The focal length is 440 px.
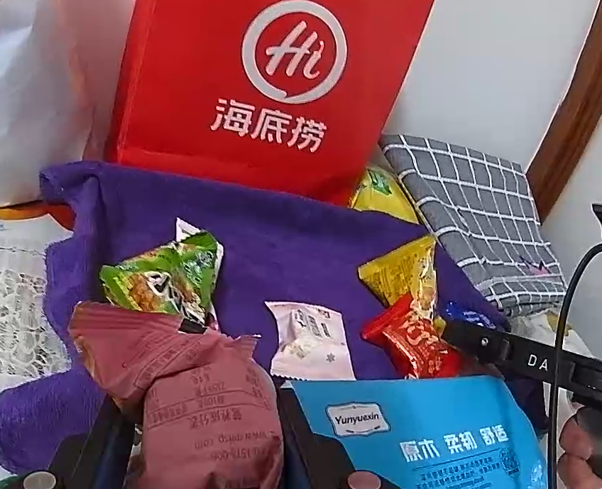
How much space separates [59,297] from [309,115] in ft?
0.803

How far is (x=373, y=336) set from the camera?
29.6 cm

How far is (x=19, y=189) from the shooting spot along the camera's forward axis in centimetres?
26.3

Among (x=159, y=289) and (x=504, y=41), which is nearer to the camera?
(x=159, y=289)

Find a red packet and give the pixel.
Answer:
[414, 343]

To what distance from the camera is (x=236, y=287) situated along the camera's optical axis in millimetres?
297

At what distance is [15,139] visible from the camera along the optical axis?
0.235 m

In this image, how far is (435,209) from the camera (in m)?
0.452

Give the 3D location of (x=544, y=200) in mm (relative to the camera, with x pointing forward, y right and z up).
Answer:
(718, 455, 90)

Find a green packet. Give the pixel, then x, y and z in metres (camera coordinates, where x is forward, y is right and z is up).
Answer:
(169,277), at (0.191, -0.060, -0.015)

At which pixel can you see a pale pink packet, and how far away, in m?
[307,339], 0.246 m

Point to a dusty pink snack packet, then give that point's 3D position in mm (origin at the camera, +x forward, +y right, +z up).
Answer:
(201, 407), at (94, -22, -37)

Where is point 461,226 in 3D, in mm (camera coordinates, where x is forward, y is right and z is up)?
(474, 183, 23)

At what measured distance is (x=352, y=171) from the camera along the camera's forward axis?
0.408m

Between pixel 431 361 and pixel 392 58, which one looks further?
pixel 392 58

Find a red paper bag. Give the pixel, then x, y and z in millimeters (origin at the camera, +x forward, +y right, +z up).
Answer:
(272, 36), at (298, -14, 154)

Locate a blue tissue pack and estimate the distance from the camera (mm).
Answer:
[428,442], 168 mm

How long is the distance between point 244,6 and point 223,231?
17.6 centimetres

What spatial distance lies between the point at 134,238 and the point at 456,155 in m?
0.438

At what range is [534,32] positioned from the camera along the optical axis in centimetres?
54.1

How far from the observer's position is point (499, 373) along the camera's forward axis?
27.1 centimetres

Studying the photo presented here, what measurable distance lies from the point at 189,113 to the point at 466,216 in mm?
346

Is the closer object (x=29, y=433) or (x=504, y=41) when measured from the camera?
(x=29, y=433)
